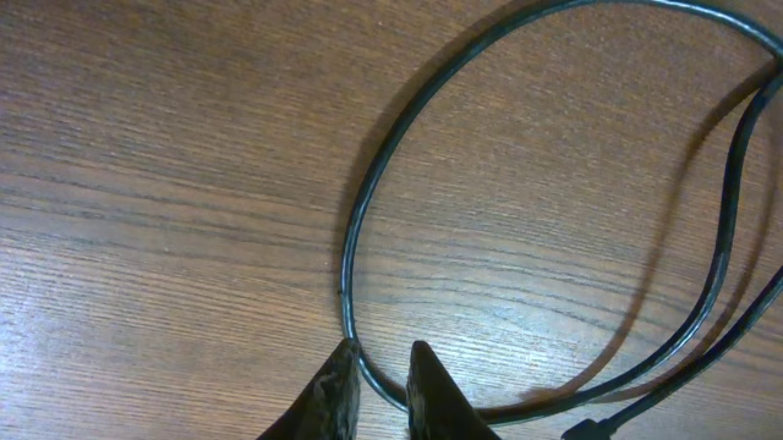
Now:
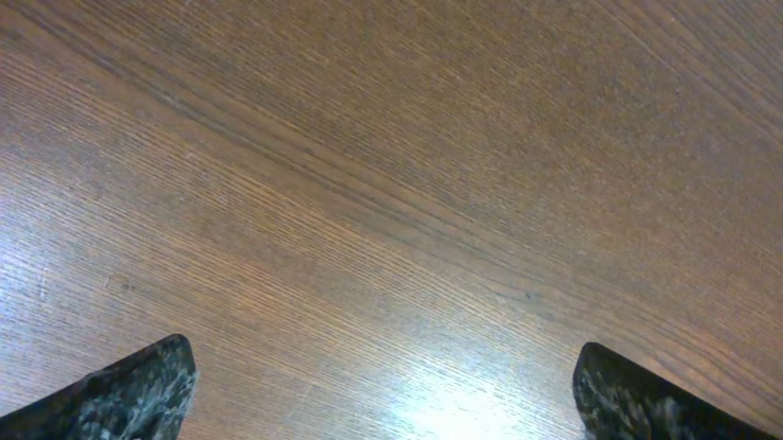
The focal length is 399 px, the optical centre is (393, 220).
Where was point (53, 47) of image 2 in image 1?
out of view
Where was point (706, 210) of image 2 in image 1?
[595, 85]
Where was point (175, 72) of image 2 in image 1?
out of view
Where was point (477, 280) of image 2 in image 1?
[253, 273]
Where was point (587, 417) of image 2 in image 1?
on the gripper
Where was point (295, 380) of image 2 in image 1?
out of view
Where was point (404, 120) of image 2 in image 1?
[20, 57]
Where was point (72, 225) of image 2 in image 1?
out of view
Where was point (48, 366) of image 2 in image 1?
out of view
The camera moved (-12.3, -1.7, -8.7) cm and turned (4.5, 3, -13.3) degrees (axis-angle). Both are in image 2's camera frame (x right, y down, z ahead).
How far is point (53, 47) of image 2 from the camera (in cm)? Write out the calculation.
Same point in image 1: out of view, so can't triangulate
Depth by eye ≈ 18.3 cm
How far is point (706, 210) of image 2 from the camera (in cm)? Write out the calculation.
Same point in image 1: (595, 85)
Lens distortion: small
Corrected for the turn = (595, 85) rotated by (-4.5, -3, 13.3) degrees = (587, 167)
Disparity in x = 587 - 706 = -119 px
Pixels from centre = 587 - 393 = 194 px
Depth = (focal length × move right - pixels from centre × move ahead) / disparity = (399 × (-12.3) - 194 × (-8.7)) / (-119) = (-4907.7 - (-1687.8)) / (-119) = -3219.9 / (-119) = 27.1 cm
